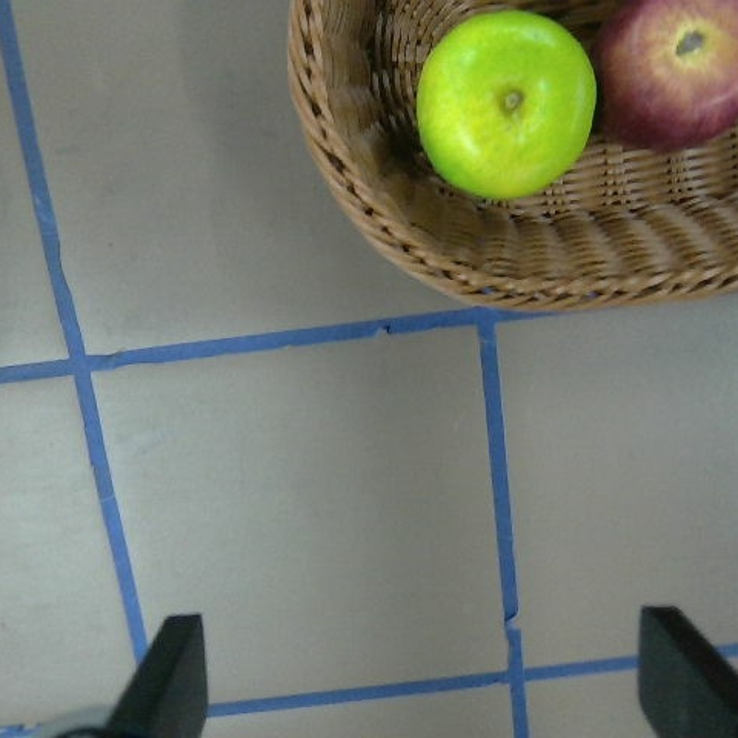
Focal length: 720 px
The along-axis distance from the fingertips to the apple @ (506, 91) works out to 16.7 centimeters.
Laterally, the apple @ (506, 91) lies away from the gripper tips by 4.9 centimeters to the right.
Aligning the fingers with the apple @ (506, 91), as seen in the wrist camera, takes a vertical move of 16.0 centimeters up.
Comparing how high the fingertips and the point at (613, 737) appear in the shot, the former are higher.
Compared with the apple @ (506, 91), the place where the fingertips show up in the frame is lower.
